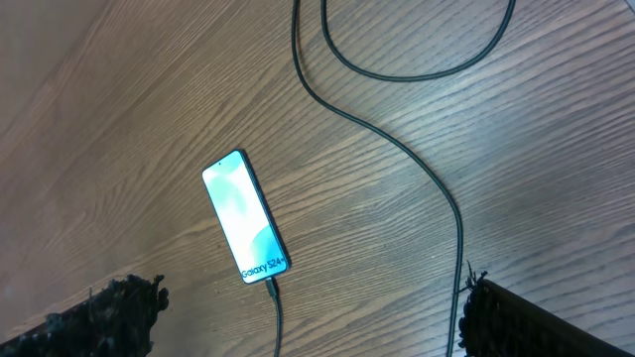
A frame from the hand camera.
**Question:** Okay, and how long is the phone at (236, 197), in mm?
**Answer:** 158 millimetres

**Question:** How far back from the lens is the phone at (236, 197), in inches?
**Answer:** 15.8 inches

